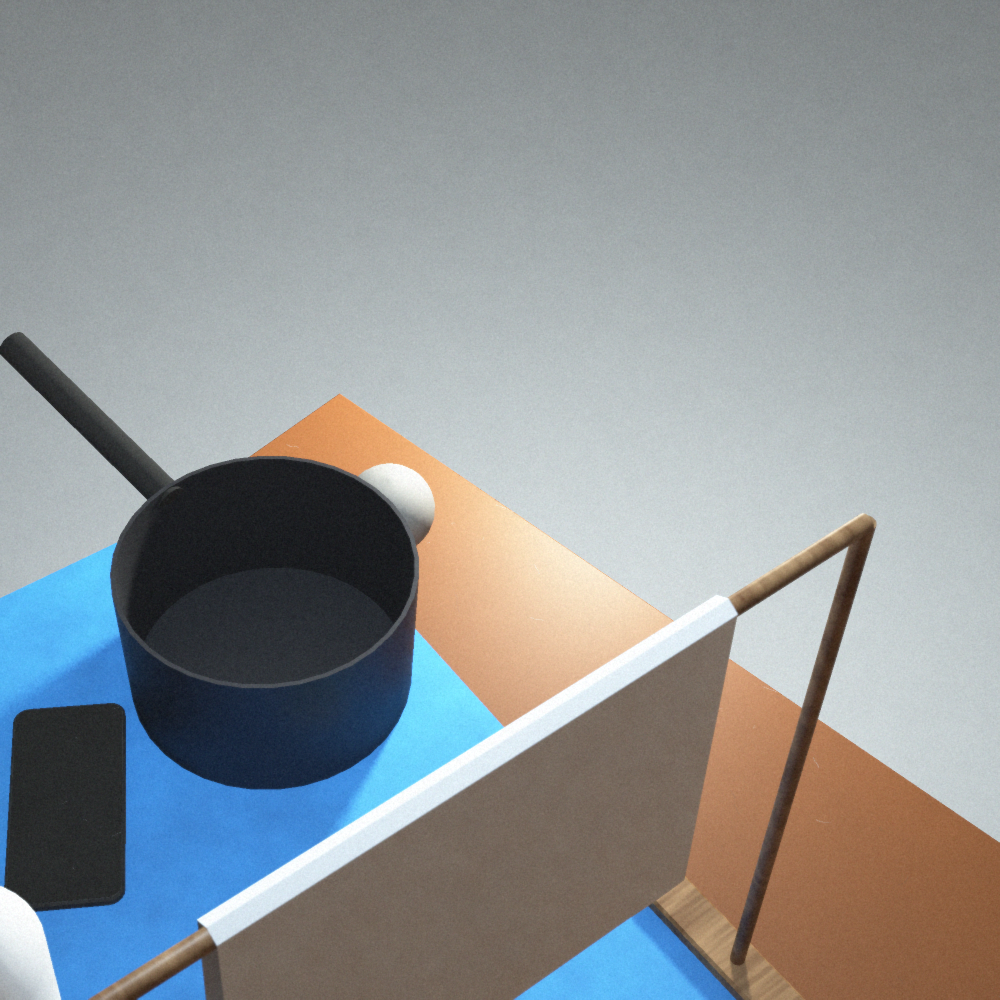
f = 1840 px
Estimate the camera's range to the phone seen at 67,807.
118.8 cm.
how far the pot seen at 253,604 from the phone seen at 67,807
20.6 cm.
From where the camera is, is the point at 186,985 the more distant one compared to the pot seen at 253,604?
Nope.
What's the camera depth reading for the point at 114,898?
114.7 cm.
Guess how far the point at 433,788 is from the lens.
72.1 cm.
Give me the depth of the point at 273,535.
131.7 cm.
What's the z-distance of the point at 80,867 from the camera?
115.9 cm.
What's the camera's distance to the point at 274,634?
129.9 cm.
